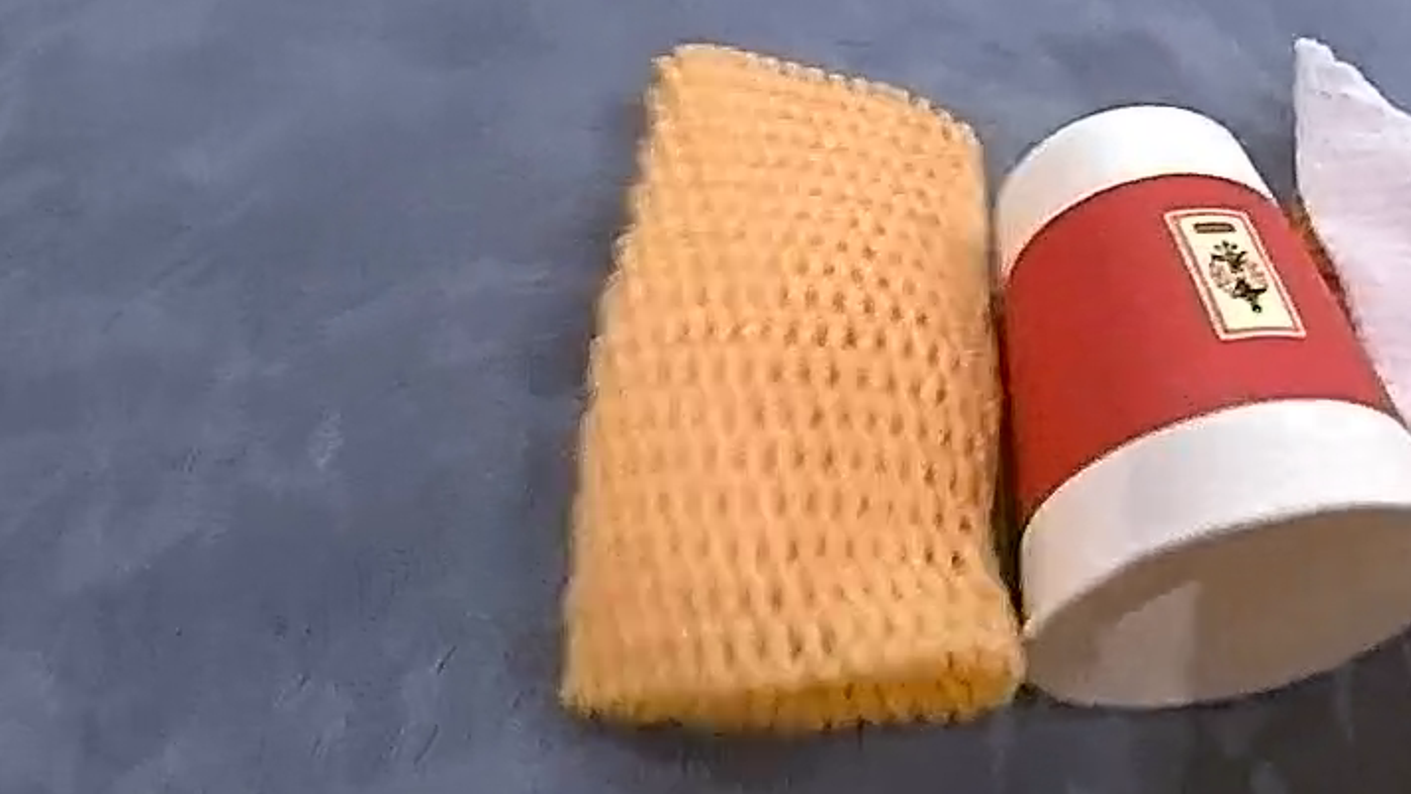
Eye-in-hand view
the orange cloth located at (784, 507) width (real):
6.6 centimeters.
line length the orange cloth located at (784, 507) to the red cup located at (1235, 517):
6.4 centimeters.
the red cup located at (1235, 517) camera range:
15.1 centimeters.
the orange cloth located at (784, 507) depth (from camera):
17.7 centimeters.
